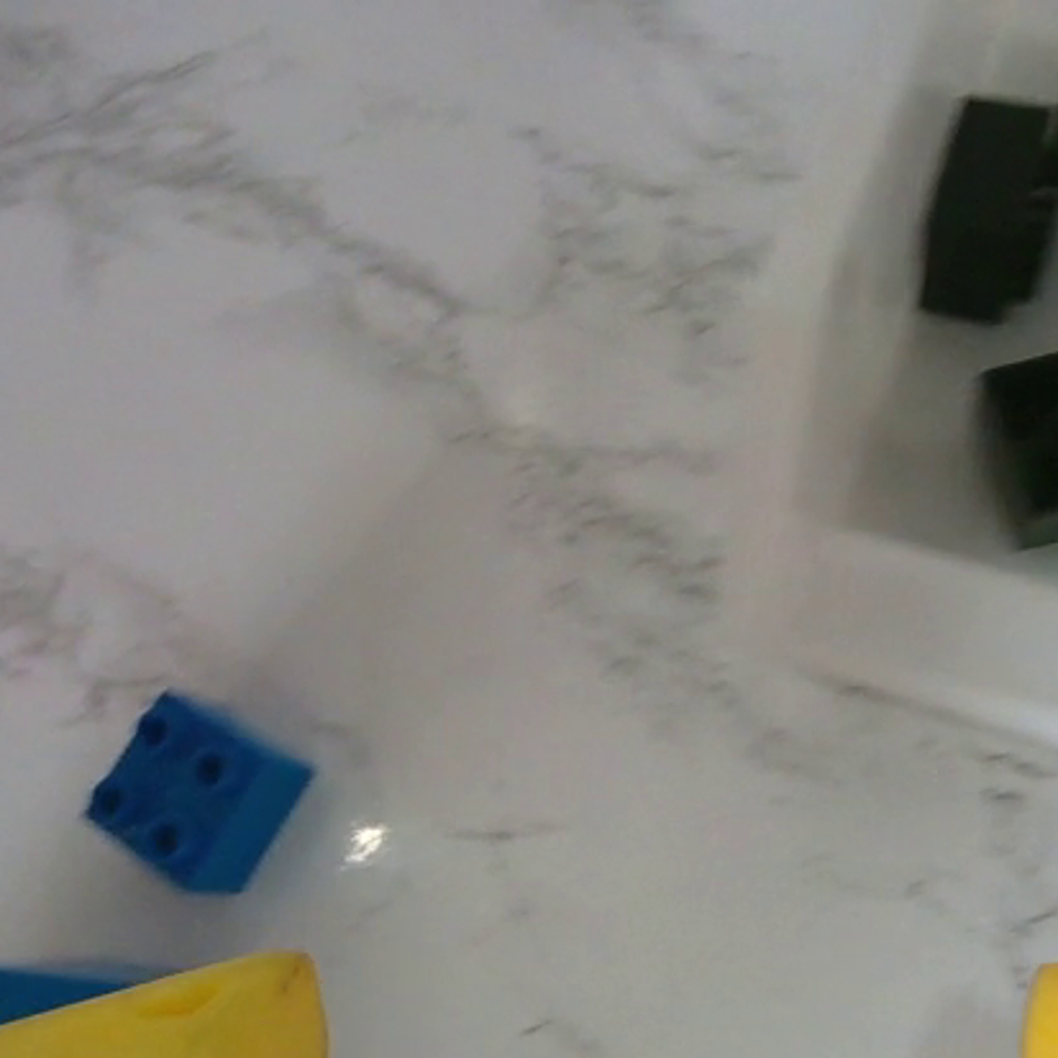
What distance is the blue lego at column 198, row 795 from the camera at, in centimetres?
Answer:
20 cm
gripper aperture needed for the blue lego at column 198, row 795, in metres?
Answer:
0.04 m
